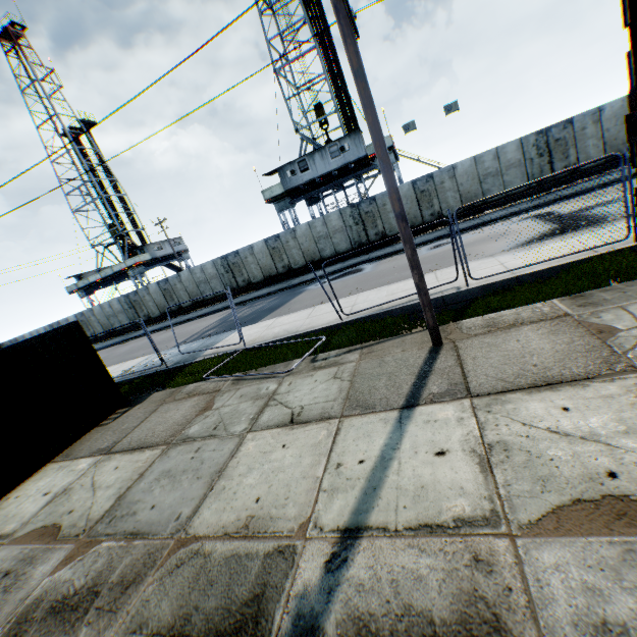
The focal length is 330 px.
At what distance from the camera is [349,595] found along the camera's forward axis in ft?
9.59

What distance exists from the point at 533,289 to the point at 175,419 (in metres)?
8.99

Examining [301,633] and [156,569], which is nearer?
[301,633]

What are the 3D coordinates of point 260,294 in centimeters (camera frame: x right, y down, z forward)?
(-411, -173, 2306)

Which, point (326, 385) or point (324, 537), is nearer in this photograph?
point (324, 537)

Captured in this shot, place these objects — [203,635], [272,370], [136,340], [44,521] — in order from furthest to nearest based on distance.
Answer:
1. [136,340]
2. [272,370]
3. [44,521]
4. [203,635]

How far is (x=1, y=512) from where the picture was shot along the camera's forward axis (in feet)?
22.4

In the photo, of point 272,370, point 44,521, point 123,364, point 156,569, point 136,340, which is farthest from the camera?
point 136,340

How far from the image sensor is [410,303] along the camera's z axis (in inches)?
379

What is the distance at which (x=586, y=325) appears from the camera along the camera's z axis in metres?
5.38

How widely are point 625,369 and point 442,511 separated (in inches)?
122

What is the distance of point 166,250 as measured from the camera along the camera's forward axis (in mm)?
42516

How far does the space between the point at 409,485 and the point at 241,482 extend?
8.32ft

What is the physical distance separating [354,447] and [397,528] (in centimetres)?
142

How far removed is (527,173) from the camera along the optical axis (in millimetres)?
18796

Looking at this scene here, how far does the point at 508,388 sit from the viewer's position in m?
4.66

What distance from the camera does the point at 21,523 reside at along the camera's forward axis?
6.11m

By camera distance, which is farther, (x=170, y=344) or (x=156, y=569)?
(x=170, y=344)

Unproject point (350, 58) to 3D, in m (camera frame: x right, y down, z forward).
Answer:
(0.51, -4.16, 5.20)

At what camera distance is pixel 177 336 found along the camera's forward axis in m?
20.2

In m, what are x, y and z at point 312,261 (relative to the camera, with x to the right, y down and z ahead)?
(-0.45, -4.21, 24.00)

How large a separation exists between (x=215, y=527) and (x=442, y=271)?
33.4 ft

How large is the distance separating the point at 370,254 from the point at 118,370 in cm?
1589
